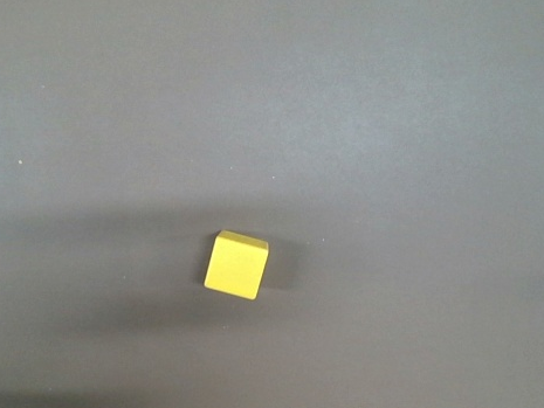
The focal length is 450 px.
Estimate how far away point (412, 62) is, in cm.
42.8
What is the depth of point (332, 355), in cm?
48.5
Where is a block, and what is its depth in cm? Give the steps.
Pixel: (240, 256)
Edges: (210, 257), (262, 271)
Size in the image = √((262 − 210)² + (271 − 257)²) = 54 px
Actual size ≈ 5.0 cm
Distance = focal length × actual size / size in the image = 450 × 5.0 / 54 = 41.7 cm
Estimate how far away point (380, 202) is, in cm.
45.4
